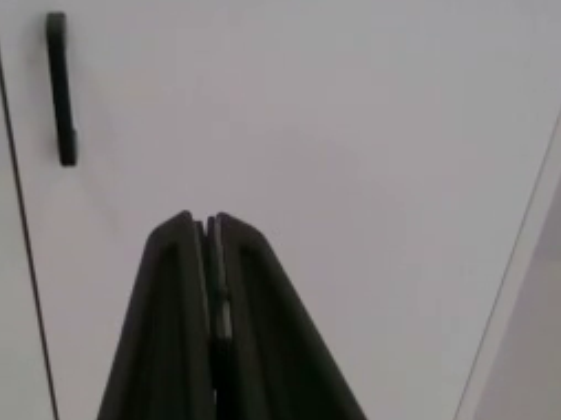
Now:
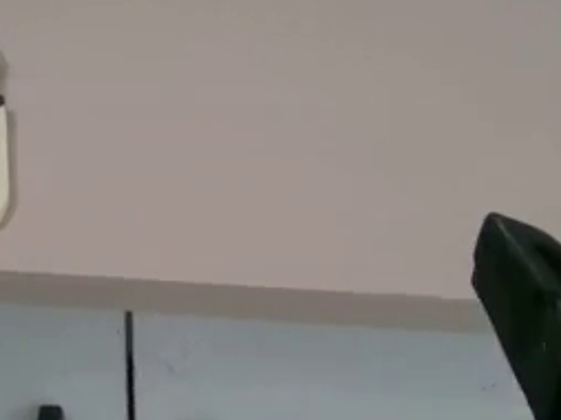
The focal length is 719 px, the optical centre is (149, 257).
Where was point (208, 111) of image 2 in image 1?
out of view
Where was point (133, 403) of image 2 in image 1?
out of view
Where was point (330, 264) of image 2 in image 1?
out of view
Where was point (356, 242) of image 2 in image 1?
out of view
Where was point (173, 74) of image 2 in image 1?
out of view
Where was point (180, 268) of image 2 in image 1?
out of view
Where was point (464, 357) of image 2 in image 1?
out of view
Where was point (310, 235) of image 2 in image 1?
out of view
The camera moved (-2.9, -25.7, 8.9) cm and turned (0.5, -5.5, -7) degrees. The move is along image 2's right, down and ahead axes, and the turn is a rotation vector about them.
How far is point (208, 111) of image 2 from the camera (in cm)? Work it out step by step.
In image 1: out of view, so can't triangulate
Depth by eye ≈ 42.6 cm
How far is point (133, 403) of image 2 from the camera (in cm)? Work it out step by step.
In image 1: out of view, so can't triangulate
Depth by eye ≈ 40.1 cm
